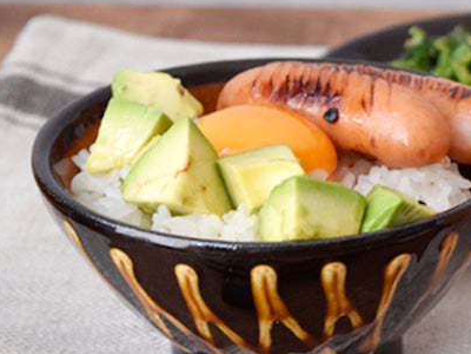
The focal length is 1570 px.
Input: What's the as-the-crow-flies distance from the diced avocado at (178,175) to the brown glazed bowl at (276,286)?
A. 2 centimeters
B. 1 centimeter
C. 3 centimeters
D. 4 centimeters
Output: D
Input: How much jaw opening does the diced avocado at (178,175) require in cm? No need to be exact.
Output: 3 centimeters
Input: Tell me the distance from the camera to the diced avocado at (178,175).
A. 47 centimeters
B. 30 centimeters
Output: A
